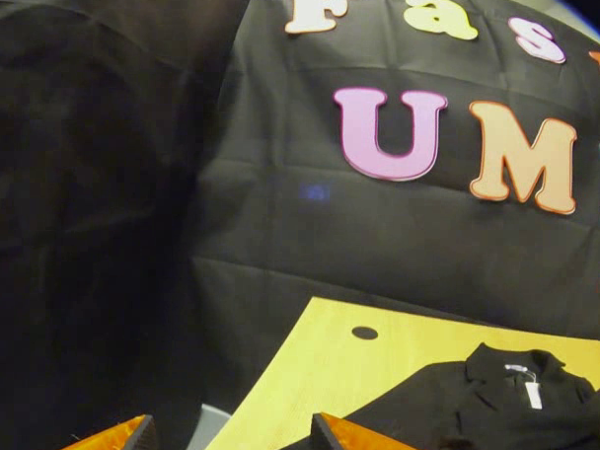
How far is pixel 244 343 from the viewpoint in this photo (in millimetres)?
914

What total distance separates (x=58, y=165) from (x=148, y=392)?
2.182ft

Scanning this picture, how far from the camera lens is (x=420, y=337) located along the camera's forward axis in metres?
0.540

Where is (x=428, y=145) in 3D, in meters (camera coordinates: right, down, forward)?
(0.340, -0.241, 0.743)

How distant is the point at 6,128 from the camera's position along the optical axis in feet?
0.740

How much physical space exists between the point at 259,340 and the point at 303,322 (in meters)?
0.424

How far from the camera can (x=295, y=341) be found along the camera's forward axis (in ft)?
1.568

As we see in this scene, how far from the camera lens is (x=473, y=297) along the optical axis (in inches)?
28.64

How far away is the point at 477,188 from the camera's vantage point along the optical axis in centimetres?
70.7

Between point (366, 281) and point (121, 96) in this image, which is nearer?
point (121, 96)

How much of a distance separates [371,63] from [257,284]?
0.822 meters

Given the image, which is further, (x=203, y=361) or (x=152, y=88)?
(x=203, y=361)

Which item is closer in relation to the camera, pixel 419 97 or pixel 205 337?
pixel 419 97

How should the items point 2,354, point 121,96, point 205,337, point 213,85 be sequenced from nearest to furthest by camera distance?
point 2,354, point 121,96, point 213,85, point 205,337

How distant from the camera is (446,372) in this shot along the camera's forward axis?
0.400 meters

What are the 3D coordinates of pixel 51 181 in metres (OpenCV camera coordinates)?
(-0.323, -0.084, 0.319)

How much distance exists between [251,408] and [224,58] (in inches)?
40.35

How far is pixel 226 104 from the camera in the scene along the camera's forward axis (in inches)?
35.37

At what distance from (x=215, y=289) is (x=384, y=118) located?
751 millimetres

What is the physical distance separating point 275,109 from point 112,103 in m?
0.537

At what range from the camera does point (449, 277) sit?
749mm

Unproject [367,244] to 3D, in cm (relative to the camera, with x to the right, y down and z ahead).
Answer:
(18.0, 5.3, 81.5)

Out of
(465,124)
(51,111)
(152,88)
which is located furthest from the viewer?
(465,124)
